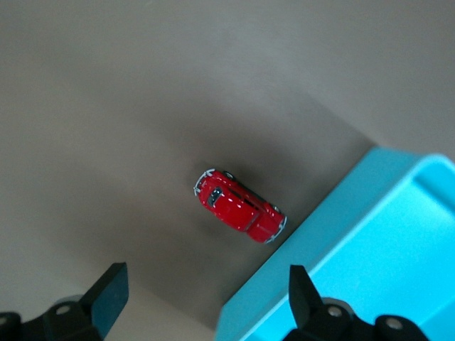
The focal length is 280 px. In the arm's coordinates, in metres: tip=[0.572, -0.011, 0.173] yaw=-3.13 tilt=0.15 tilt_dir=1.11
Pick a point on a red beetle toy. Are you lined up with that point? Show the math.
Red beetle toy: pixel (237, 206)
Spot straight below the gripper: (226, 195)
Error right in the image ≈ 0.012 m
Error up in the image ≈ -0.012 m
Image right, in the arm's axes = (cos(yaw), sin(yaw)) = (cos(-3.13), sin(-3.13)) = (-1.000, -0.012)
Image up, in the arm's axes = (-sin(yaw), cos(yaw)) = (0.012, -1.000)
Move = error right × image right + error up × image up = 0.012 × (-1.000, -0.012) + (-0.012) × (0.012, -1.000) = (-0.012, 0.012) m
New position = tip + move = (0.572, -0.011) + (-0.012, 0.012) = (0.560, 0.001) m
Length of the move = √((-0.012)² + 0.012²) = 0.017 m
Lined up (within 0.02 m)? 0.017 < 0.02, so yes
